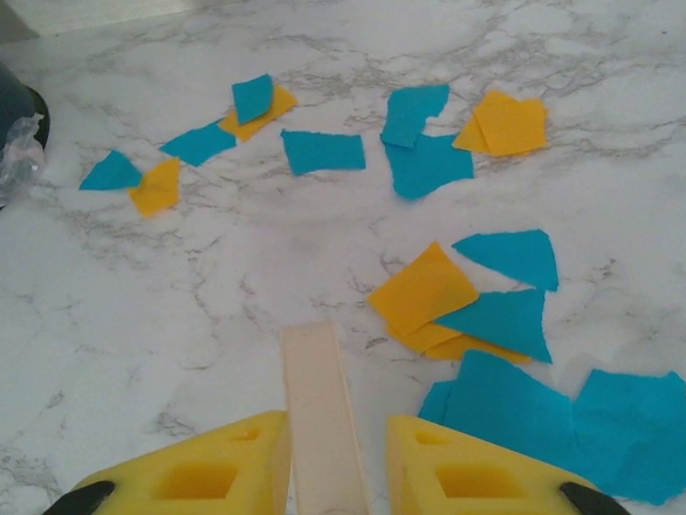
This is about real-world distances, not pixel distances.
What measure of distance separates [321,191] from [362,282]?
0.086m

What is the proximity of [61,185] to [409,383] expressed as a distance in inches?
14.05

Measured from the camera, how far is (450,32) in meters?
0.418

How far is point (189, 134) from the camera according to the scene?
41.6cm

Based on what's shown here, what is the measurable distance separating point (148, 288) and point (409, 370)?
0.664 feet

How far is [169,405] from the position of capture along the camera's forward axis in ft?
0.974

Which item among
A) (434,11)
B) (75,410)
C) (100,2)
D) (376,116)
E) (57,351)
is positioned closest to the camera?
(75,410)

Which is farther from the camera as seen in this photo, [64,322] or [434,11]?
[434,11]

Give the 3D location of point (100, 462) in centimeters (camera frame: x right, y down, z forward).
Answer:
(-15.4, 13.0, 28.7)

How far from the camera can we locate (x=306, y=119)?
397mm

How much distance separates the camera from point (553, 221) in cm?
31.1

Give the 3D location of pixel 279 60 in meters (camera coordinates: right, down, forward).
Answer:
(-0.062, -0.190, 0.442)

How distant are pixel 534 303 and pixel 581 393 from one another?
5.7 cm

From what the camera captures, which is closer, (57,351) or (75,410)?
(75,410)

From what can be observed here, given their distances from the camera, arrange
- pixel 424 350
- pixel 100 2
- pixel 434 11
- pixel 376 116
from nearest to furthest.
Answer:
pixel 424 350
pixel 376 116
pixel 434 11
pixel 100 2

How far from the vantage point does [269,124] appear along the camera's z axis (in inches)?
15.83

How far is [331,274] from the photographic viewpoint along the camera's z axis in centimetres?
32.1

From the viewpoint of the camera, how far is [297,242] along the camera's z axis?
0.339 metres

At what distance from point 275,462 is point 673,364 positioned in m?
0.268

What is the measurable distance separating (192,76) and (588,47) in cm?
36.0

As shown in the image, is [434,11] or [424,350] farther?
[434,11]

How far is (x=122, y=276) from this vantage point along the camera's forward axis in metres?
0.353

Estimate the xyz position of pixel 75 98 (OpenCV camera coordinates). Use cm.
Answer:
(-27.9, -16.6, 47.3)
